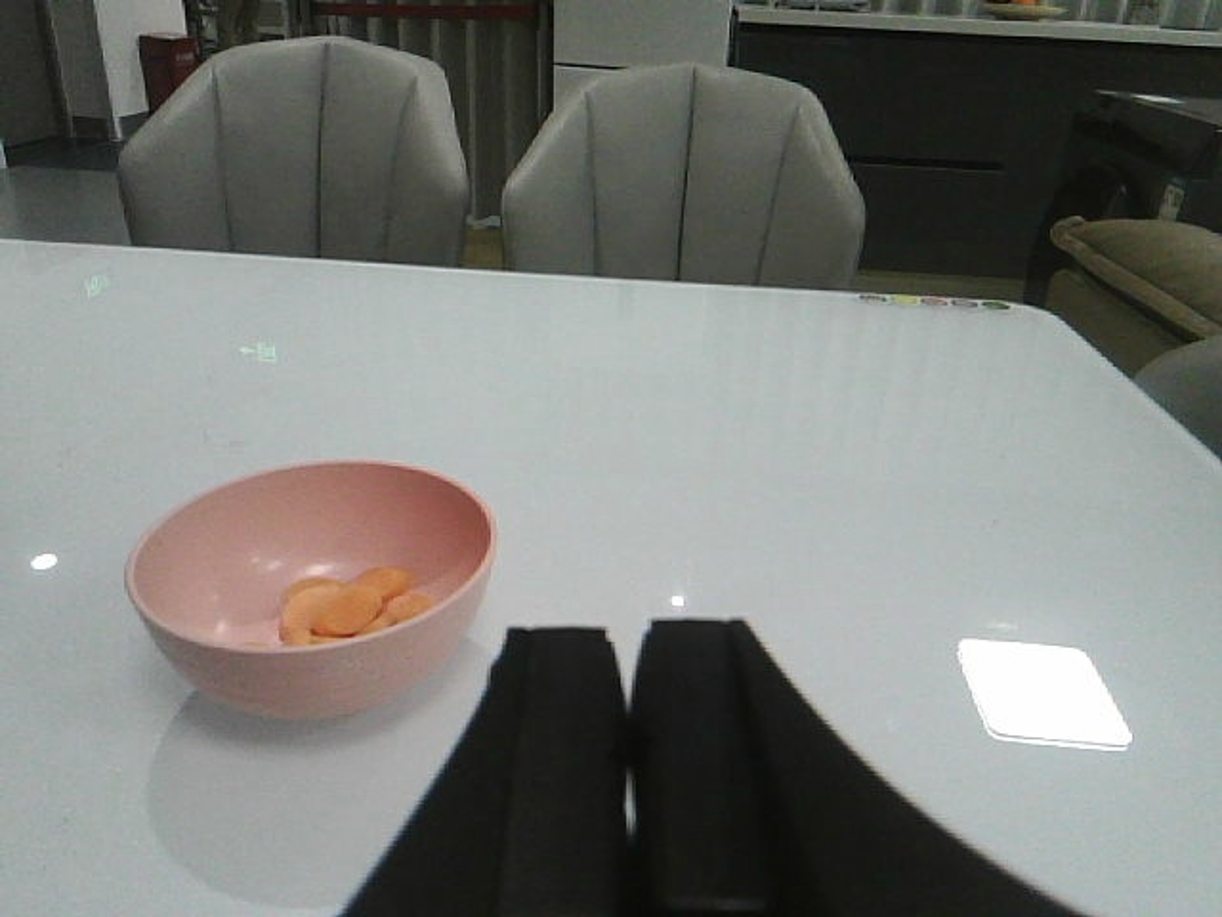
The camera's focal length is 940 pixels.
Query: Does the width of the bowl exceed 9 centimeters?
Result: Yes
